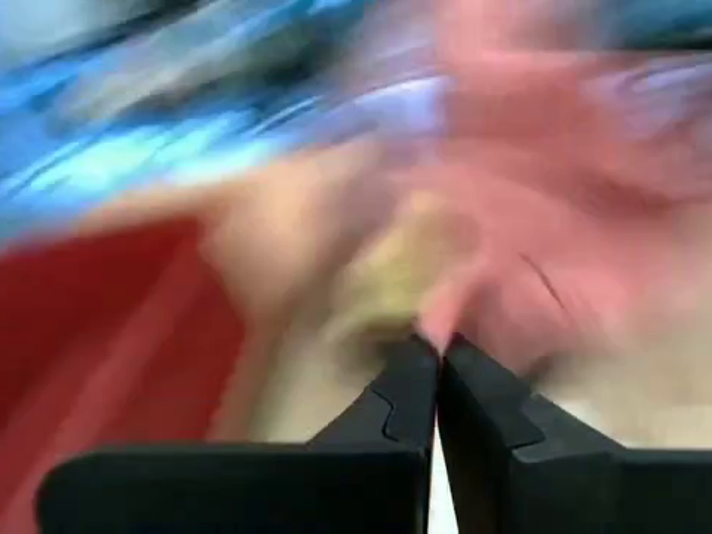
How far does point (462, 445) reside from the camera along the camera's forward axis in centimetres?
7.8

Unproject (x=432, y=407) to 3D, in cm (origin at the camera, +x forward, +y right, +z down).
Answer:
(7.0, 1.1, 2.1)

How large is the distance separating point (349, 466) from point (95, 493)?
0.74 inches

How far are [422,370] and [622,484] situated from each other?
4.8 centimetres

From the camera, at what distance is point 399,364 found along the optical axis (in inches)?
3.31

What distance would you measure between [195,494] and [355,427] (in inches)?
1.16

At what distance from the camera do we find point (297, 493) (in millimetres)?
35

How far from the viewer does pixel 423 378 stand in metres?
0.078

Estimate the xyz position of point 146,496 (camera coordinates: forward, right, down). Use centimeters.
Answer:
(3.6, -1.5, 1.7)

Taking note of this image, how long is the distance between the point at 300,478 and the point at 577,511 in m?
0.025

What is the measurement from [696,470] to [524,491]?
23 mm

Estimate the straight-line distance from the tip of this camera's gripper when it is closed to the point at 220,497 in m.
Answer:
0.078

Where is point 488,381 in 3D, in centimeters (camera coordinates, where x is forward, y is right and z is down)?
(7.6, 2.2, 1.9)

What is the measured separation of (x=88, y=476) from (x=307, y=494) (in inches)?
0.63

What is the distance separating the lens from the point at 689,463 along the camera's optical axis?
33 millimetres

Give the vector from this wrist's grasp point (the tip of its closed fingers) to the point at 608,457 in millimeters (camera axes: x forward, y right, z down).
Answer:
(-73, 1, -6)

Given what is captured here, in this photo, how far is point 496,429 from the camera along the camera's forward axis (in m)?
0.062

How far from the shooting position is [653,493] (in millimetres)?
33

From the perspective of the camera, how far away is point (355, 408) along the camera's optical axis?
68 millimetres

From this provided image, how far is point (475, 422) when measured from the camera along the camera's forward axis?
0.071 meters
